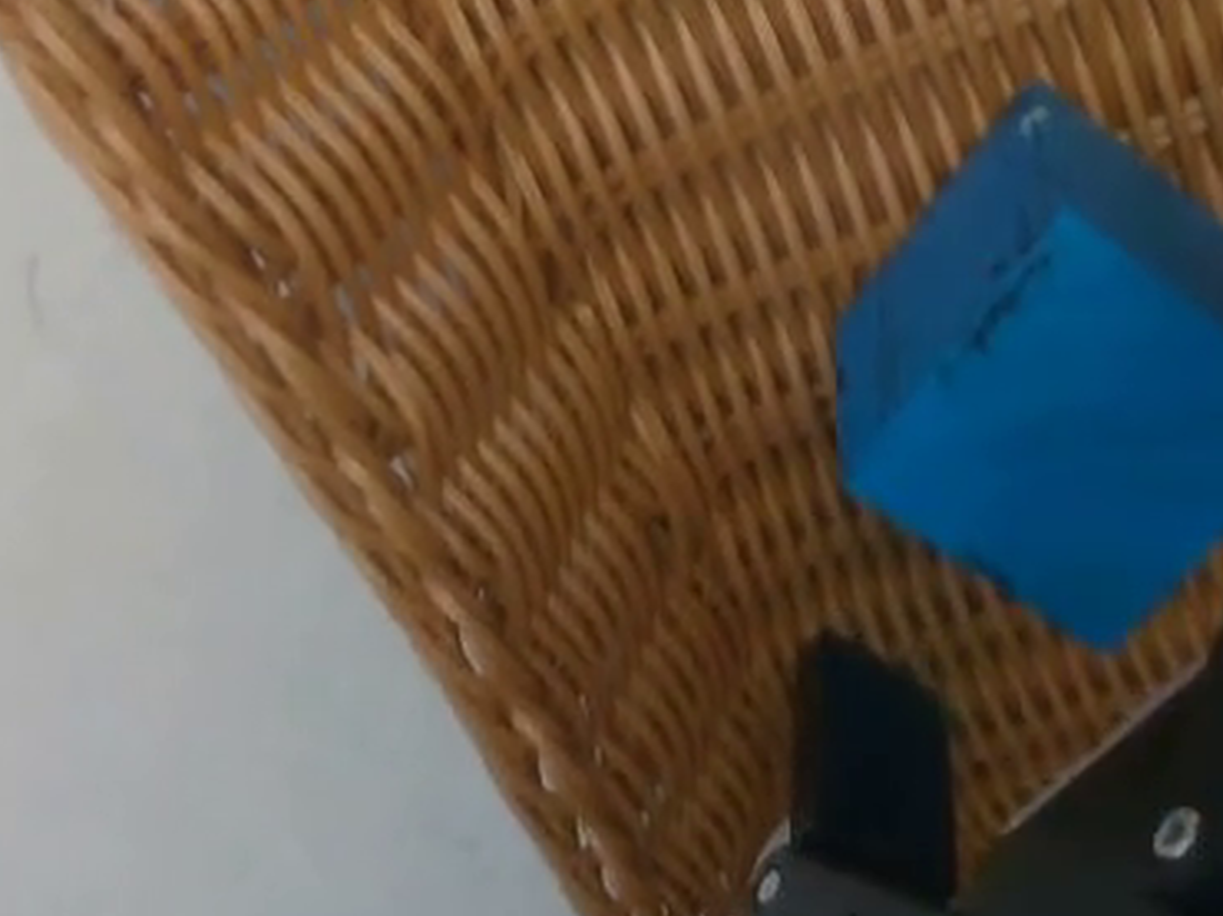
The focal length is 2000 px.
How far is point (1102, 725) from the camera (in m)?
0.371
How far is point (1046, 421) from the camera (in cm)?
27.3
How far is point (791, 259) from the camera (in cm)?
31.5
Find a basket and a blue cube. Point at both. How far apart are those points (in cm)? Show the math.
Basket: at (513, 180), depth ≈ 30.8 cm
Blue cube: at (1079, 368), depth ≈ 26.8 cm
Offset across the image ≈ 8.9 cm
Depth offset = 30.8 - 26.8 = 4.0 cm
Total distance = √(offset across the image² + depth offset²) = √(8.9² + 4.0²) = 9.8 cm
